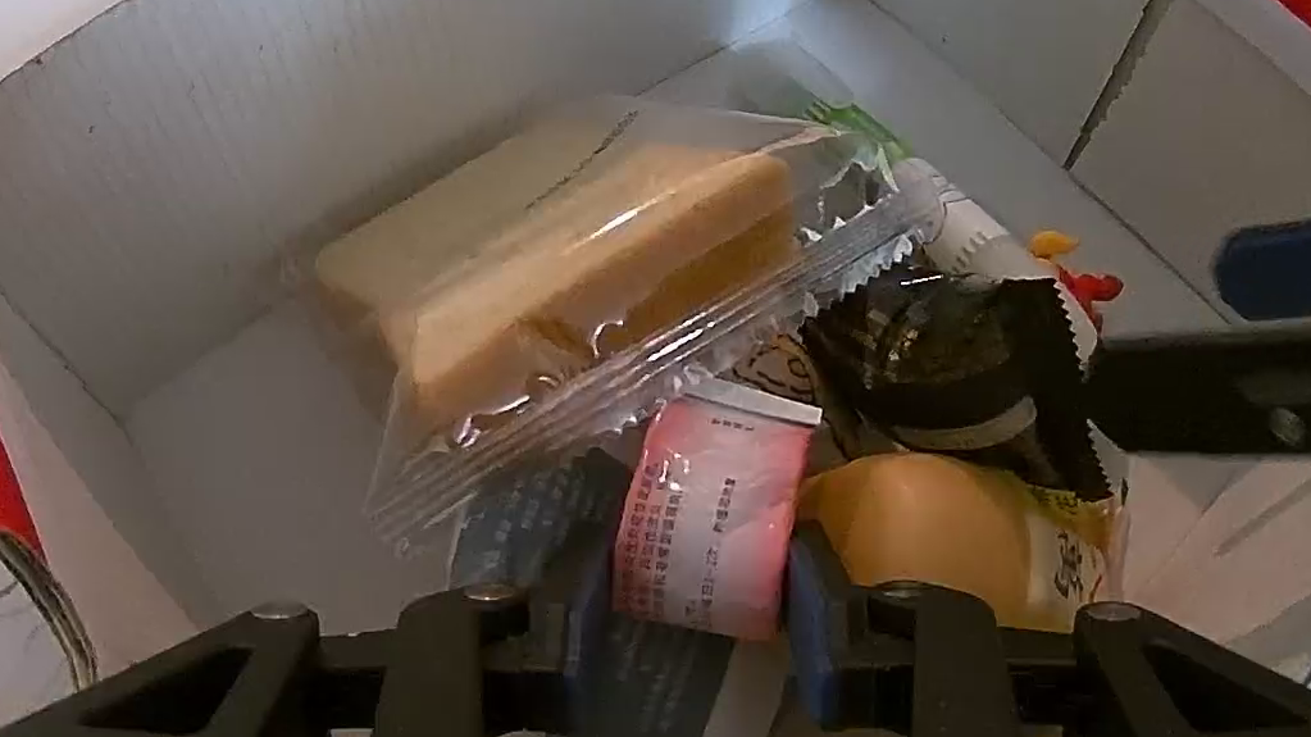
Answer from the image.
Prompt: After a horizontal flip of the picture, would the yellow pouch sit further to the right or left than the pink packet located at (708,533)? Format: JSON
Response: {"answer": "left"}

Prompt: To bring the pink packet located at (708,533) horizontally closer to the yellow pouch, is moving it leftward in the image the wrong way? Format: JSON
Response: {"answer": "yes"}

